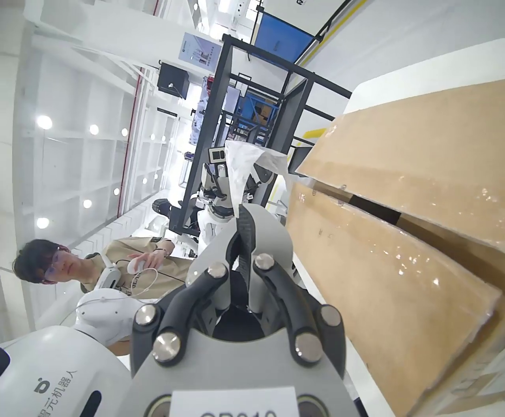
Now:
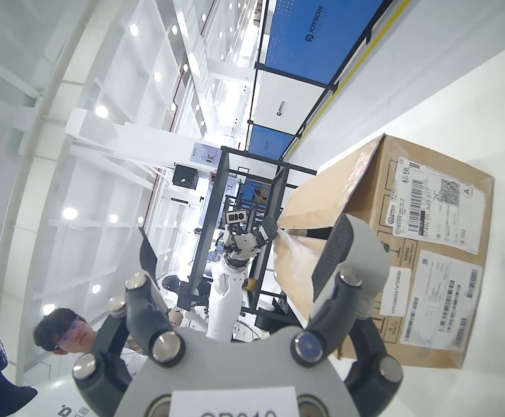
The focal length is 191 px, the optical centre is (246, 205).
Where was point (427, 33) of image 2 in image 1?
out of view
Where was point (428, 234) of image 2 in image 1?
out of view
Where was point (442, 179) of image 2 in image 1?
out of view
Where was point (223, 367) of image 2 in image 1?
on the gripper
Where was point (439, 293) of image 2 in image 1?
out of view
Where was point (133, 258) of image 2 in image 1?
moved
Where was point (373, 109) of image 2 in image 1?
[422, 19]
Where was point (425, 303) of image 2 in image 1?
out of view
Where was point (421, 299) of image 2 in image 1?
out of view
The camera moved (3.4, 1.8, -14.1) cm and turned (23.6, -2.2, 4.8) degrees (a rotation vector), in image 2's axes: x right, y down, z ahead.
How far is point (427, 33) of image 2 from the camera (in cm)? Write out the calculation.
In image 1: out of view, so can't triangulate
Depth ~ 114.3 cm
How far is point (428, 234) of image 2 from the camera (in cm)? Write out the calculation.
In image 1: out of view, so can't triangulate
Depth ~ 19.1 cm
